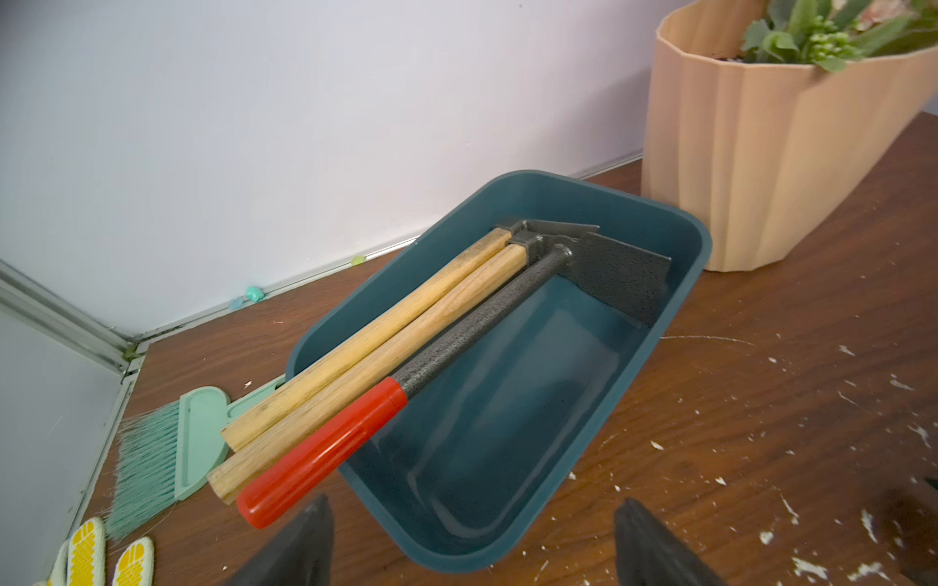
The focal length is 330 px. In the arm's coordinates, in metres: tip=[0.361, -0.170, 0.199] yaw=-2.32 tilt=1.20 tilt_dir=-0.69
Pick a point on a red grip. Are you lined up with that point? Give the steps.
Red grip: at (328, 451)
Spot straight below the gripper: (500, 561)
Offset right in the image ≈ -0.105 m
Offset up in the image ≈ 0.054 m
Image right, in the arm's axes = (cos(yaw), sin(yaw)) = (cos(-2.32), sin(-2.32)) = (-0.681, -0.732)
Image up, in the arm's axes = (-sin(yaw), cos(yaw)) = (0.732, -0.681)
Move = offset right * image right + offset up * image up = -0.105 * (-0.681, -0.732) + 0.054 * (0.732, -0.681) = (0.111, 0.040) m
New position = tip + move = (0.361, -0.170) + (0.111, 0.040) = (0.472, -0.130) m
Length of the move = sqrt(0.111^2 + 0.040^2) = 0.118 m
Lined up (within 0.02 m)? 0.118 >= 0.02, so no
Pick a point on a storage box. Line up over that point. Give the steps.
Storage box: at (507, 406)
Spot straight below the gripper: (500, 561)
Offset right in the image ≈ 0.006 m
Offset up in the image ≈ 0.118 m
Image right, in the arm's axes = (cos(yaw), sin(yaw)) = (cos(-2.32), sin(-2.32)) = (-0.681, -0.732)
Image up, in the arm's axes = (-sin(yaw), cos(yaw)) = (0.732, -0.681)
Move = offset right * image right + offset up * image up = 0.006 * (-0.681, -0.732) + 0.118 * (0.732, -0.681) = (0.082, -0.085) m
New position = tip + move = (0.361, -0.170) + (0.082, -0.085) = (0.443, -0.255) m
Length of the move = sqrt(0.082^2 + (-0.085)^2) = 0.118 m
Lined up already (within 0.02 m)? 0.118 >= 0.02, so no
